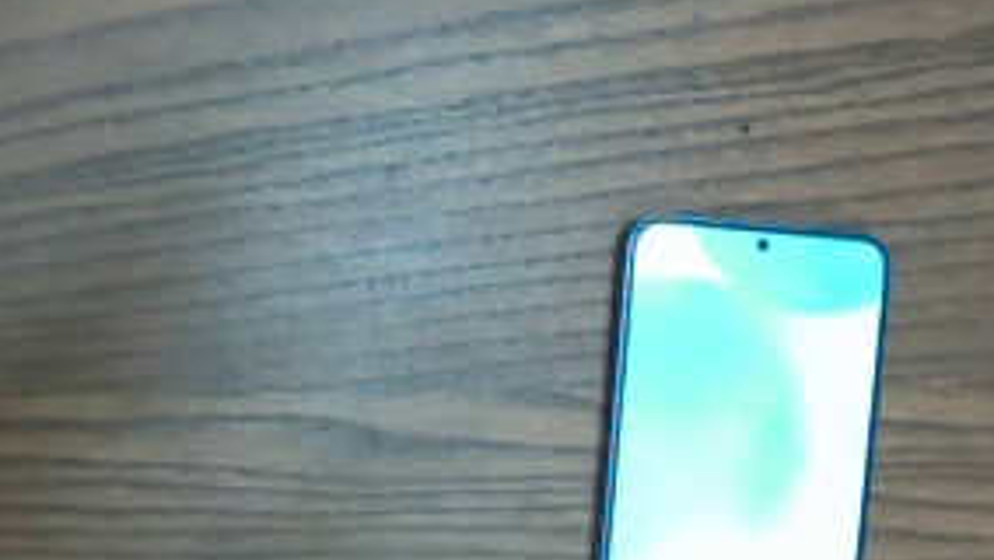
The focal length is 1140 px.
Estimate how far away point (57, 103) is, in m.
0.286
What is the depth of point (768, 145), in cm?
31.2
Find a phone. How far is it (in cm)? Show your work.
Location: (750, 351)
Opposite edges: (605, 501), (863, 524)
Span in pixels = sqrt((863 - 605)^2 + (524 - 501)^2) = 259 px
Actual span: about 7.4 cm
Depth = focal length * actual span / span in pixels = 1140 * 7.4 / 259 = 32.6 cm
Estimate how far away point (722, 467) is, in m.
0.309
